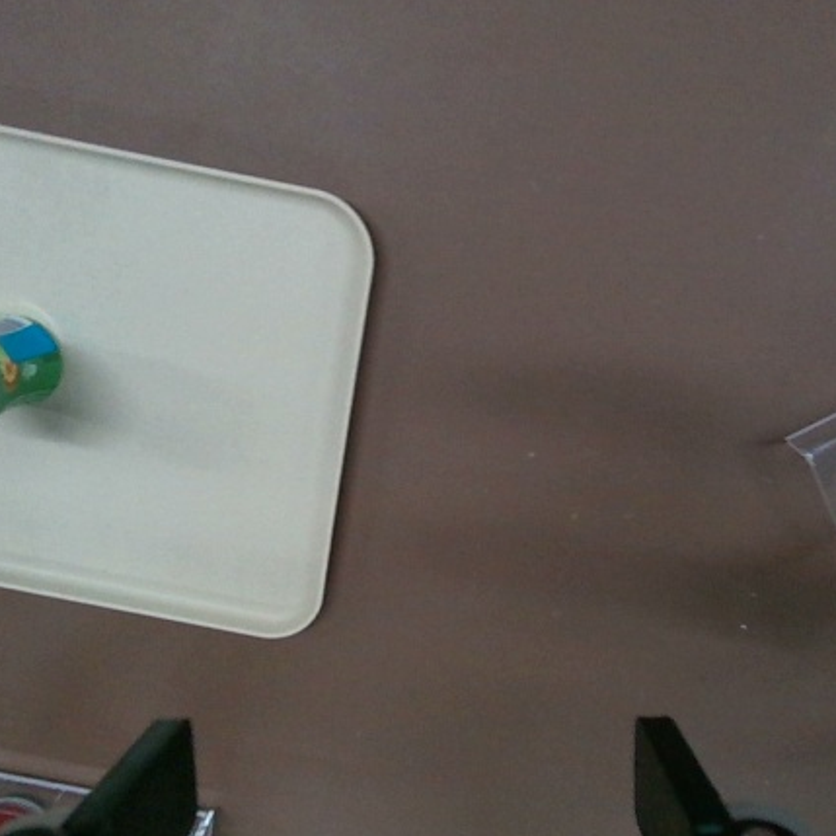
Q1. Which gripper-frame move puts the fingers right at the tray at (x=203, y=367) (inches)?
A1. Estimate: 5.5 inches left, 2.9 inches up and 10.9 inches forward.

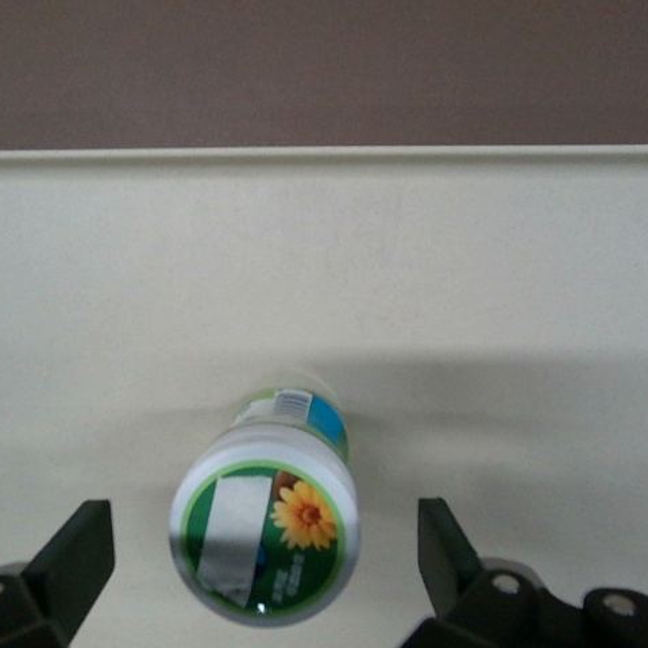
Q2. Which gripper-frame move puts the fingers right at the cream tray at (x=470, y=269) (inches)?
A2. Estimate: 3.1 inches right, 2.7 inches up and 2.8 inches forward.

